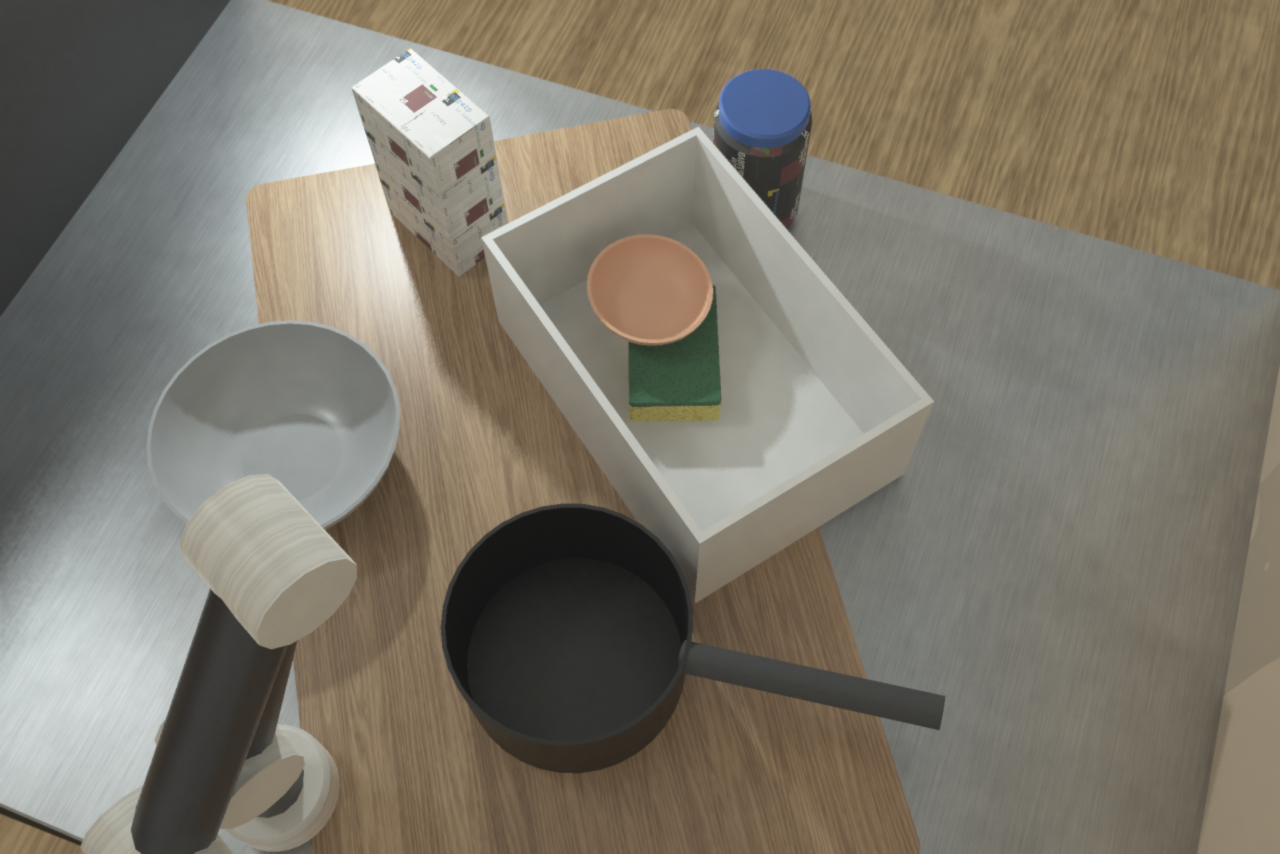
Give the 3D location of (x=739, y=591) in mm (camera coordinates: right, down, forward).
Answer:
(76, 125, 946)

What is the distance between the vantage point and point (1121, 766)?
884 millimetres

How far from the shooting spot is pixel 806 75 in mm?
2106

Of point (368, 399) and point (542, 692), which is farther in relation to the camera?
point (368, 399)

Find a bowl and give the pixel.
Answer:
(649, 289)

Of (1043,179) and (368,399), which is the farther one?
(1043,179)

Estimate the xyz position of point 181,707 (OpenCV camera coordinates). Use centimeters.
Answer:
(-24.3, 14.9, 66.2)

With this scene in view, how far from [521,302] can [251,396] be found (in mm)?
247

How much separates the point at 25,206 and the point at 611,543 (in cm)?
58.6

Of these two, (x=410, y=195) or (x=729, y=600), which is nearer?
(x=729, y=600)

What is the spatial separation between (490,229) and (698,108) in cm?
109.5

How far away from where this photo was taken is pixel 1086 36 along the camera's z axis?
2.140m

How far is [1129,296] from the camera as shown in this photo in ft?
3.500

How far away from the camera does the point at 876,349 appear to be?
2.978 feet

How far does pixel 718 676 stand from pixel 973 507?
281 mm

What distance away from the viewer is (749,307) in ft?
3.479

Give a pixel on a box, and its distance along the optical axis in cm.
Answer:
[433,158], 94.4 cm

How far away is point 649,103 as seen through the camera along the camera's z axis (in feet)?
6.830

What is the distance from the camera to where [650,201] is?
103.6 cm
